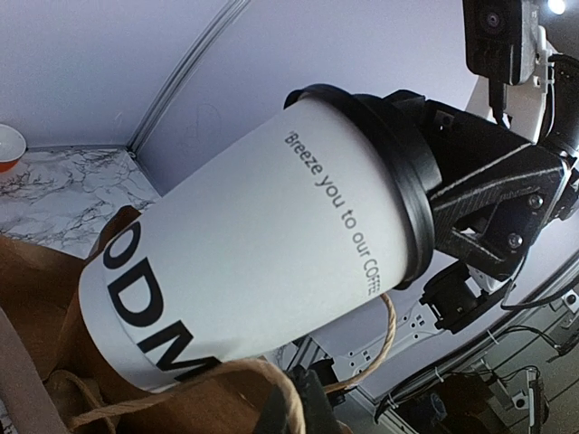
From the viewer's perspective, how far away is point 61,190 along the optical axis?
19.25 inches

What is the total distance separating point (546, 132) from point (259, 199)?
0.203 m

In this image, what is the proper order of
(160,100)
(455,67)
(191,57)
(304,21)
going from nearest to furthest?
1. (455,67)
2. (304,21)
3. (191,57)
4. (160,100)

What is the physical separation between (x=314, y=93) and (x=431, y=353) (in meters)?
0.753

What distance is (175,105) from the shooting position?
0.755 metres

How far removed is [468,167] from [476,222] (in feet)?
0.137

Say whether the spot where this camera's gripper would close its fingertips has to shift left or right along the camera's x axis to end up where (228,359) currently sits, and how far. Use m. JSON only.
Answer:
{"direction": "left", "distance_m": 0.023}

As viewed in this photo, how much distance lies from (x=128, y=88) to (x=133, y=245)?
28.59 inches

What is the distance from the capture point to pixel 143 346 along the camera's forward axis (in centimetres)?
8.3

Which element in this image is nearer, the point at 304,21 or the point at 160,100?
the point at 304,21

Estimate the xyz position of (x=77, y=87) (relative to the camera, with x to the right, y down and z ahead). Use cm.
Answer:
(-46.7, -29.1, 49.8)

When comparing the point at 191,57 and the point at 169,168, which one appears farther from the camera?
the point at 169,168

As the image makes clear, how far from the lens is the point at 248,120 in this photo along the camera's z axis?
2.292ft

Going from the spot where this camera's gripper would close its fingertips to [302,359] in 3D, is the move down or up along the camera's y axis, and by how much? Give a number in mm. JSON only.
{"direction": "down", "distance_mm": 269}

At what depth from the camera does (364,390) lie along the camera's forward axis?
2.397 ft

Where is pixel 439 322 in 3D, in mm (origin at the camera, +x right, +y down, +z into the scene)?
(216, 149, 406)

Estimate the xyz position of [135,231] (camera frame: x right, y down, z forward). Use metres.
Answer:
(-0.054, 0.003, 0.093)

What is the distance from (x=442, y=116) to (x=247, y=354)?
0.558ft

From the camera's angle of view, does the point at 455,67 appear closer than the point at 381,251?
No

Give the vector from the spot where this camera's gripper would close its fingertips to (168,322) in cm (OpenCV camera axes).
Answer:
(-3.9, -2.4, -1.0)

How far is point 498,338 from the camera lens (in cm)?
57.9

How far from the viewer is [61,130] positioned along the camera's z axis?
1.786ft

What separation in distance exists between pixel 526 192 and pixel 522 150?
2.3 cm

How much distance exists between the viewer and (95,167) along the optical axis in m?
0.610

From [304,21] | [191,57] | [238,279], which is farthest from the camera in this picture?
[191,57]

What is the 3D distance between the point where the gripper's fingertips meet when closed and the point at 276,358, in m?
0.578

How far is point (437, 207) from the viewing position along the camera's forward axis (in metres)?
0.088
